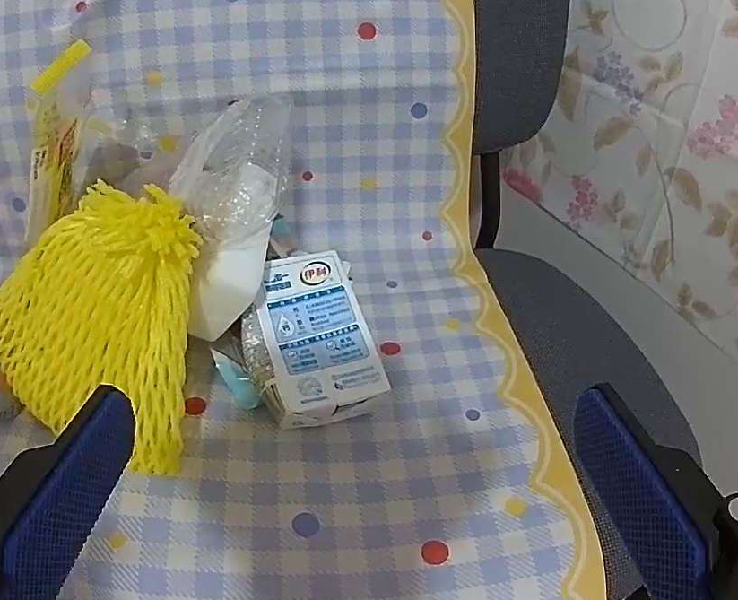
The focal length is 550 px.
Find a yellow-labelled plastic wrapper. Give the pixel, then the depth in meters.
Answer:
[55, 157], 0.316 meters

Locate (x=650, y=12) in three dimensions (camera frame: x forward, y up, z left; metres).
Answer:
(0.448, 0.281, -0.289)

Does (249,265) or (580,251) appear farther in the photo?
(580,251)

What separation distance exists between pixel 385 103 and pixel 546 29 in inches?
6.76

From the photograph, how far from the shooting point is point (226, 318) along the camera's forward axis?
1.070 ft

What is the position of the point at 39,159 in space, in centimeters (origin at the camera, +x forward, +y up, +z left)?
(29.6, 8.4, 20.9)

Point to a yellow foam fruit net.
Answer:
[95, 317]

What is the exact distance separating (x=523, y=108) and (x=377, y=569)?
1.348 ft

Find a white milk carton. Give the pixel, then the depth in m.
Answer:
(314,343), 0.352 m

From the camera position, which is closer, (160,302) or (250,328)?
(160,302)

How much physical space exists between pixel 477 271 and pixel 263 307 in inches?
8.72

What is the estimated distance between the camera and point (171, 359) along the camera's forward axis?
0.281 m

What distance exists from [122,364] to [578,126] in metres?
0.549

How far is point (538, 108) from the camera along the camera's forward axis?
48.9 cm

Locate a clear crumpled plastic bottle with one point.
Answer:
[238, 174]

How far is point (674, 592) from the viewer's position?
71 mm

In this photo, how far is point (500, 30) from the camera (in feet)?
1.462

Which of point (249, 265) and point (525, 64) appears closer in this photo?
point (249, 265)

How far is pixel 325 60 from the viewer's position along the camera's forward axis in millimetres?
437

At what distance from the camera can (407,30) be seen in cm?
43.7

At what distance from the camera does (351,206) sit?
0.517 meters
